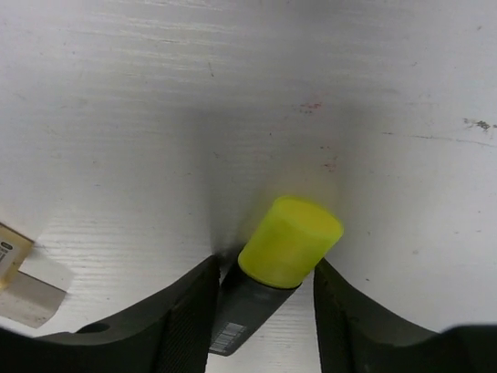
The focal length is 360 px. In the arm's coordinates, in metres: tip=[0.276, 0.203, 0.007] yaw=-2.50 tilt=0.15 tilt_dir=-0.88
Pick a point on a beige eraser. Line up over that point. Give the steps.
Beige eraser: pixel (10, 248)
Where the gripper would land: (266, 264)
Gap right in the image ≈ -0.095 m
Gap up in the image ≈ 0.017 m
Image right, in the arm's axes = (cos(yaw), sin(yaw)) = (cos(-2.50), sin(-2.50)) = (-0.801, -0.598)
Image up, in the arm's axes = (-sin(yaw), cos(yaw)) = (0.598, -0.801)
Move = gap right × image right + gap up × image up = -0.095 × (-0.801, -0.598) + 0.017 × (0.598, -0.801) = (0.086, 0.043) m
Target = tip + move = (0.276, 0.203) + (0.086, 0.043) = (0.362, 0.246) m
Length of the move = √(0.086² + 0.043²) = 0.096 m
Lined up already (within 0.02 m)? 0.096 ≥ 0.02, so no
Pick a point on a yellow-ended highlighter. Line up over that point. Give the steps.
Yellow-ended highlighter: pixel (295, 233)
Where the gripper would land: (266, 264)
Gap right in the image ≈ 0.011 m
Gap up in the image ≈ 0.032 m
Image right, in the arm's axes = (cos(yaw), sin(yaw)) = (cos(-2.50), sin(-2.50)) = (-0.801, -0.598)
Image up, in the arm's axes = (-sin(yaw), cos(yaw)) = (0.598, -0.801)
Move = gap right × image right + gap up × image up = 0.011 × (-0.801, -0.598) + 0.032 × (0.598, -0.801) = (0.010, -0.032) m
Target = tip + move = (0.276, 0.203) + (0.010, -0.032) = (0.286, 0.171) m
Length of the move = √(0.010² + (-0.032)²) = 0.034 m
Lined up already (within 0.02 m)? 0.034 ≥ 0.02, so no
